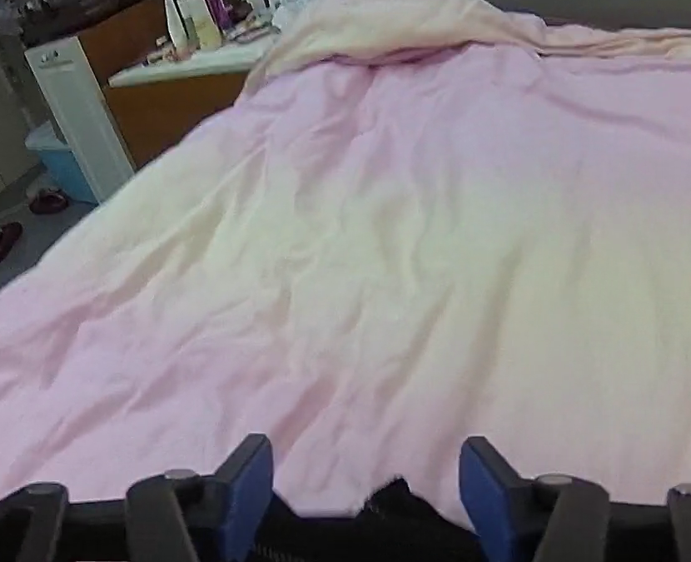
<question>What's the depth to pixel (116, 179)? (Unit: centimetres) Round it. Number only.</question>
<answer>184</answer>
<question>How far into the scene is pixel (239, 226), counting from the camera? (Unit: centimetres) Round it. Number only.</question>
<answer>61</answer>
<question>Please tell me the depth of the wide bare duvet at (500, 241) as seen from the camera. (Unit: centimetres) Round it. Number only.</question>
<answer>46</answer>
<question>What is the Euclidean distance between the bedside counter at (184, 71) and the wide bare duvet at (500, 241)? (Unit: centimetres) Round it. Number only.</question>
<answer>109</answer>
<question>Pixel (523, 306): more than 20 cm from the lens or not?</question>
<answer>Yep</answer>
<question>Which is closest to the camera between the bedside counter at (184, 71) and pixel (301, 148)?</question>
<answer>pixel (301, 148)</answer>
